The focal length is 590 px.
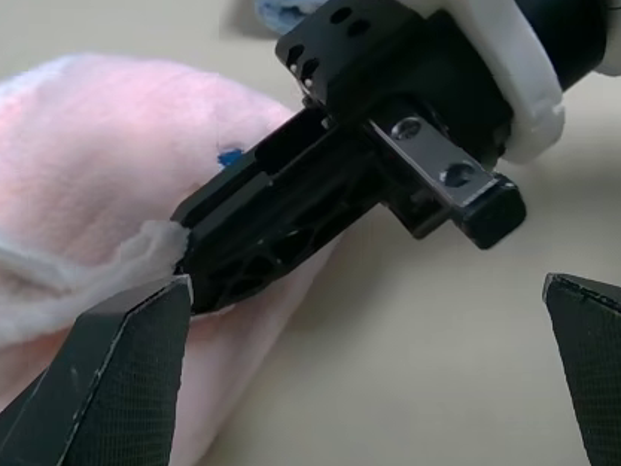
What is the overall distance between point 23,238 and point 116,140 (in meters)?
0.053

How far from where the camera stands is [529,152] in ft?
0.521

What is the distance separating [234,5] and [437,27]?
11.75 inches

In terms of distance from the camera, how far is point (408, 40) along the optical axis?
14.1 cm

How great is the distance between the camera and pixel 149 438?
0.078m

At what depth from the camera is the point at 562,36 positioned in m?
0.151

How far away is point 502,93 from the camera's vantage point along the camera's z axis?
0.144 meters

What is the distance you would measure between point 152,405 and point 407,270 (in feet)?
0.471

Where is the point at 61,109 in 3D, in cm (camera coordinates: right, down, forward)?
(-8.9, -4.4, 21.1)

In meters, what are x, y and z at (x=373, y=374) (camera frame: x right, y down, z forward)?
(0.019, 0.044, 0.181)

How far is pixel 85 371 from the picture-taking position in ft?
0.217

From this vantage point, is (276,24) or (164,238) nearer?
(164,238)

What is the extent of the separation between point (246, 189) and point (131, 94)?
0.092m

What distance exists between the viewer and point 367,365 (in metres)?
0.183

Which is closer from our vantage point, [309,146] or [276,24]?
[309,146]

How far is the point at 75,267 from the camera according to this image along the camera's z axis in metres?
0.157

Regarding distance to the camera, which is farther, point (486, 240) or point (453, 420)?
point (453, 420)

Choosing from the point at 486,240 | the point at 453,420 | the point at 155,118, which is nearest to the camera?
the point at 486,240

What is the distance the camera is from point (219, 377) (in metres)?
0.179

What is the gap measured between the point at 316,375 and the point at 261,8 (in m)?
0.260

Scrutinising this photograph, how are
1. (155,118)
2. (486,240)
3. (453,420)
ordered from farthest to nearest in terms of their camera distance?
(155,118) → (453,420) → (486,240)

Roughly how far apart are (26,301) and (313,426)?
0.286ft

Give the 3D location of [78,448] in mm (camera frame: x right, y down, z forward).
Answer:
(-24, 22, 59)
